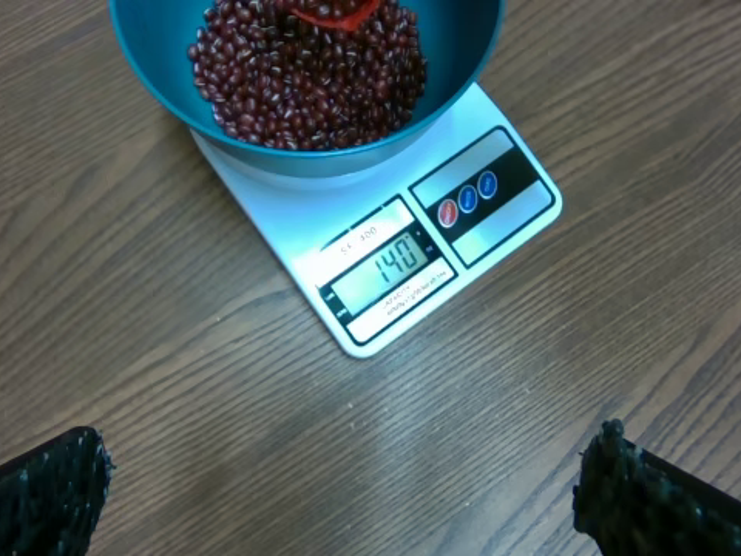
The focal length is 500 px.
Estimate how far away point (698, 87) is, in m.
0.32
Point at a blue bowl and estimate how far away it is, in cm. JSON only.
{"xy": [156, 23], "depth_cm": 23.4}
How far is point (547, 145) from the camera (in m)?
0.31
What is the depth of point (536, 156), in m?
0.31
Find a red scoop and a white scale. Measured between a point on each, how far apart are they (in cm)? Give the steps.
Red scoop: pixel (355, 22), depth ~ 24.4 cm
White scale: pixel (386, 237), depth ~ 27.3 cm
Offset across the image ~ 10.4 cm
Depth offset = 27.3 - 24.4 = 2.9 cm
Total distance = sqrt(offset across the image**2 + depth offset**2) = sqrt(10.4**2 + 2.9**2) = 10.8 cm
